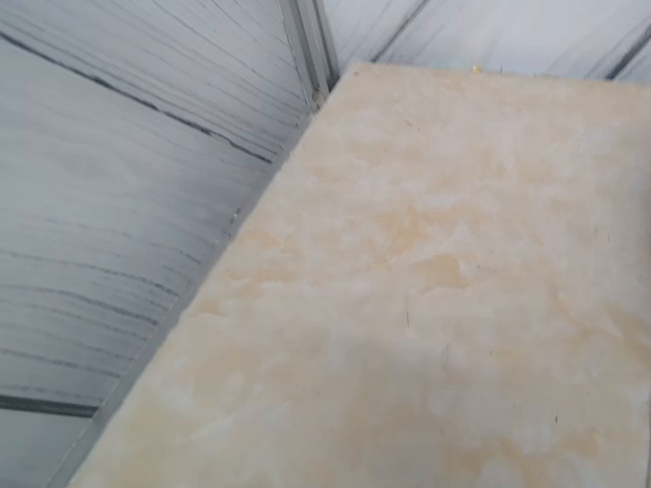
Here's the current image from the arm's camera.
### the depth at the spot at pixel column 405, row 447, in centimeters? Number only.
21.7

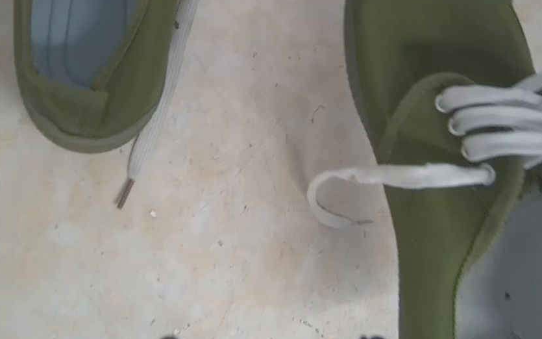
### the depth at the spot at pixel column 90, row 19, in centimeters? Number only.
20.4

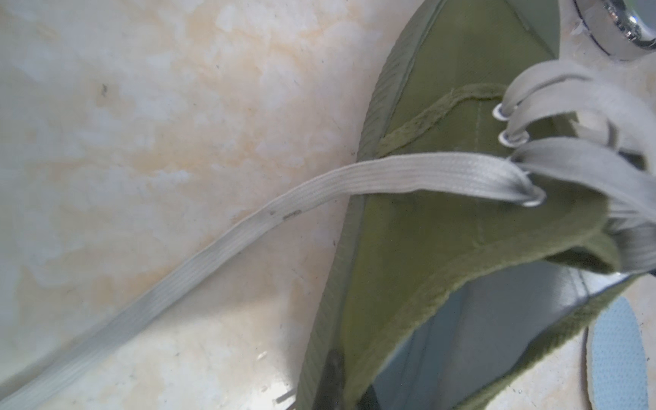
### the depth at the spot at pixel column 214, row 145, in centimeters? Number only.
12.5

